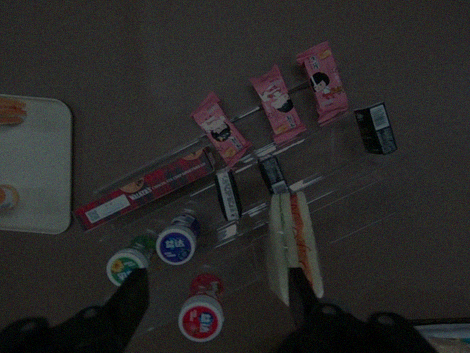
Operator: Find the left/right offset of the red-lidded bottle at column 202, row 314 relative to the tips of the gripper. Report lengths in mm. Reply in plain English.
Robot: I'd say 36 mm to the left.
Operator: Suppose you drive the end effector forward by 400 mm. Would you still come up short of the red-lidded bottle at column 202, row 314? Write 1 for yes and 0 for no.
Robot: 0
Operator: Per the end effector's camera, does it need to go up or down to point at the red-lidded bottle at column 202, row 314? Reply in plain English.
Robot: Nudge it down.
